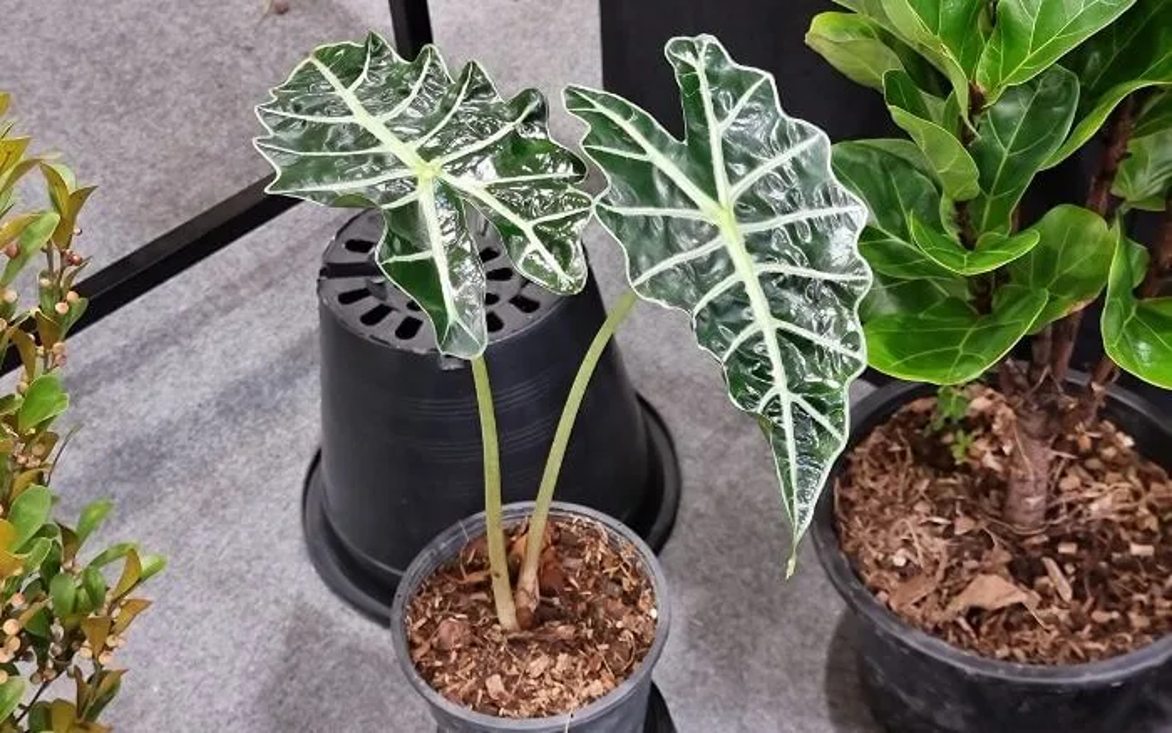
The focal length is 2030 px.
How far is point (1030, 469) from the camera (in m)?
1.16
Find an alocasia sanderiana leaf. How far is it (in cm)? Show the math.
Pixel: (742, 246)
Opposite edges: (667, 46), (807, 522)
Apparent size = √((807 - 667)² + (522 - 46)²) = 496 px
True size ≈ 23.2 cm
Depth = focal length × true size / apparent size = 2030 × 23.2 / 496 = 95.0 cm
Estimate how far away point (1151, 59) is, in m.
0.97
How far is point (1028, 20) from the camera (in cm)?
90.7
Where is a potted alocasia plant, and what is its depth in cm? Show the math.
Pixel: (680, 246)
Opposite edges: (585, 91), (585, 728)
Apparent size = 728 - 91 = 637 px
True size ≈ 30.5 cm
Depth = focal length × true size / apparent size = 2030 × 30.5 / 637 = 97.2 cm
